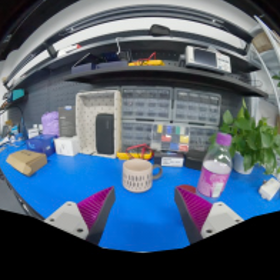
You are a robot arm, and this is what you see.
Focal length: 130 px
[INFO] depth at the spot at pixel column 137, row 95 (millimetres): 634
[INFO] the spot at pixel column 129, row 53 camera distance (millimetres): 598
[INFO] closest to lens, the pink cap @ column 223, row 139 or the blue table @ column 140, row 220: pink cap
